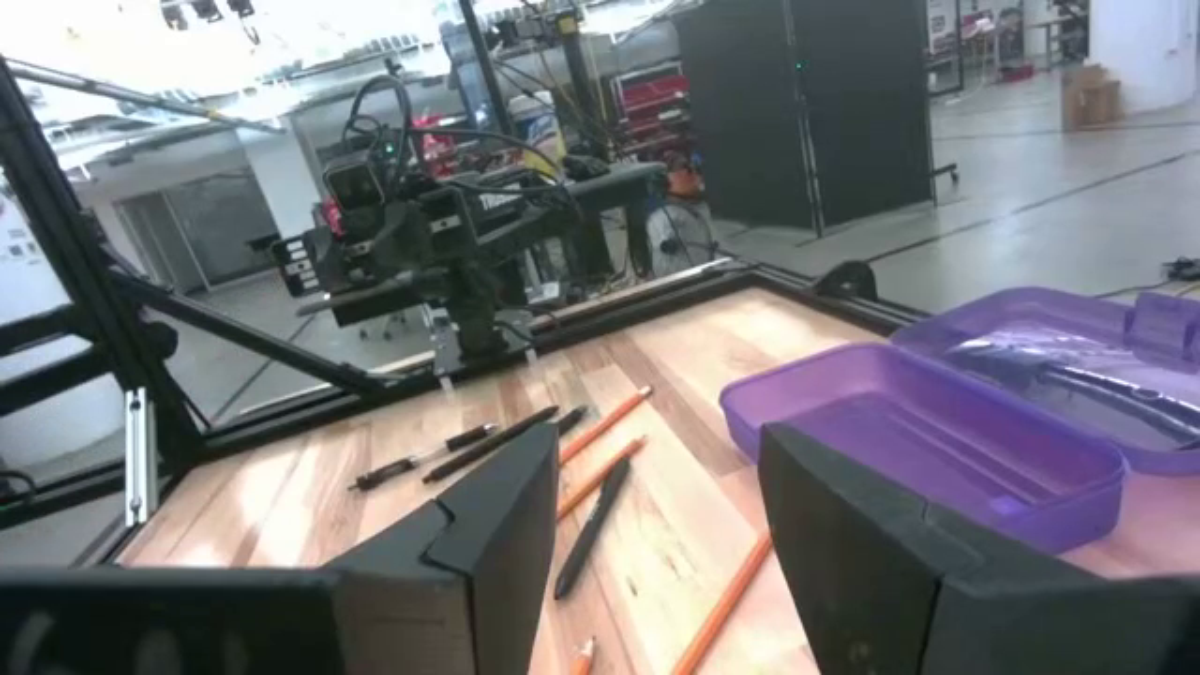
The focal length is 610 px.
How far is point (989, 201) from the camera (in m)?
3.64
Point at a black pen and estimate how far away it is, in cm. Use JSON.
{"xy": [576, 559], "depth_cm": 37.6}
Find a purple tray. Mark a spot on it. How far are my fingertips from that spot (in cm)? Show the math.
Where the fingertips would meet: pixel (662, 446), depth ≈ 10.9 cm
Purple tray: pixel (989, 456), depth ≈ 36.7 cm
Forward = object depth − fingertip depth = 36.7 − 10.9 = 25.8 cm
Right of the fingertips ≈ 22.3 cm
Down from the fingertips ≈ 5.0 cm
Straight-line distance = √(forward² + right² + down²) = √(25.8² + 22.3² + 5.0²) = 34.5 cm
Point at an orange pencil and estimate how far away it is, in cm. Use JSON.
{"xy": [747, 578], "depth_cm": 32.9}
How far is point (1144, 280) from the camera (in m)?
2.37
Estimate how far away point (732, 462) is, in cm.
43.8
